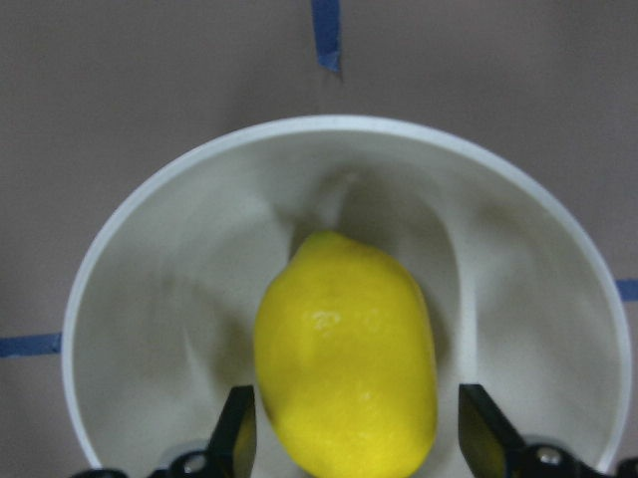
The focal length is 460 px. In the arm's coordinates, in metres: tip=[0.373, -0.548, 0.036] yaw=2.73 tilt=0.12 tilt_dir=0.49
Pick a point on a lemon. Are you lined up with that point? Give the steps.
Lemon: at (344, 358)
Where the gripper would land: (355, 405)
Offset right in the image ≈ -0.003 m
Offset up in the image ≈ 0.027 m
Image right, in the arm's axes = (cos(yaw), sin(yaw)) = (cos(2.73), sin(2.73)) = (-0.916, 0.400)
Image up, in the arm's axes = (-sin(yaw), cos(yaw)) = (-0.400, -0.916)
Move = offset right × image right + offset up × image up = -0.003 × (-0.916, 0.400) + 0.027 × (-0.400, -0.916) = (-0.008, -0.026) m
Target = tip + move = (0.373, -0.548) + (-0.008, -0.026) = (0.365, -0.574) m
Length of the move = √((-0.008)² + (-0.026)²) = 0.027 m
Lined up (within 0.02 m)? 0.027 ≥ 0.02, so no
